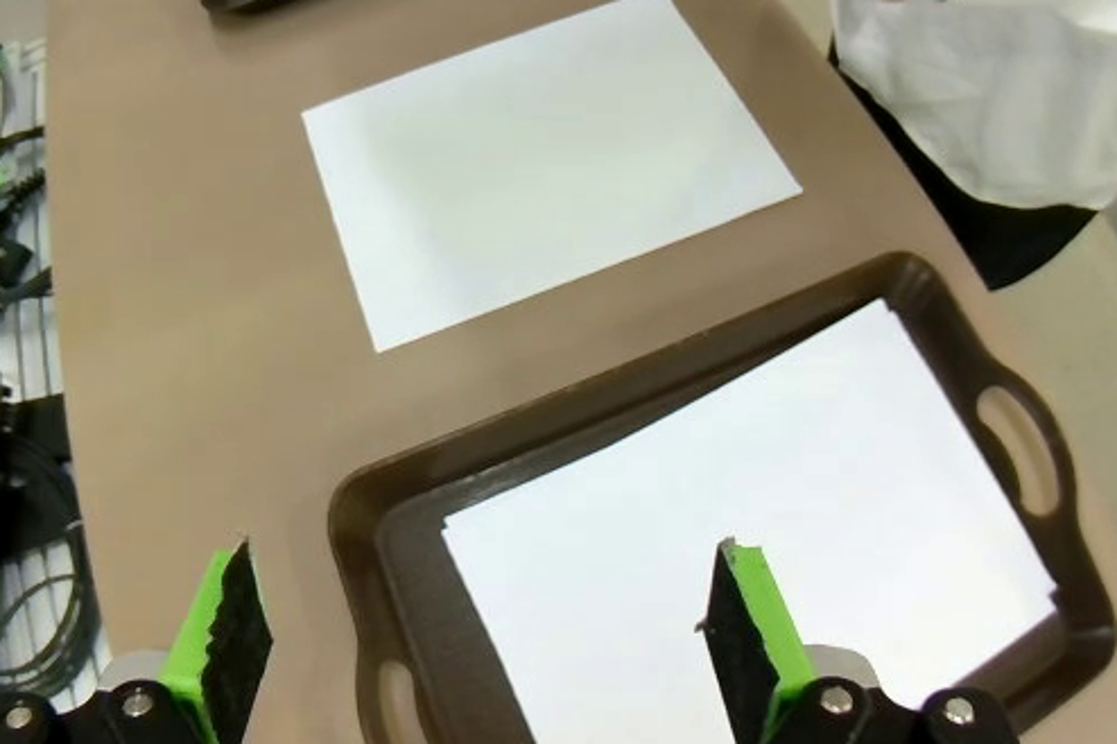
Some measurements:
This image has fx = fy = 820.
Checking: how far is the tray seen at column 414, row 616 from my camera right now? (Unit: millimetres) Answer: ~423 mm
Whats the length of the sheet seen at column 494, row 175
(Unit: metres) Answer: ~0.294 m
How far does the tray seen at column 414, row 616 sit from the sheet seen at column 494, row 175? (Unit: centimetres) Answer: ~28.8 cm
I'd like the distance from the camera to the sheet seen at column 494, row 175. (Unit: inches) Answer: ~21.4 in
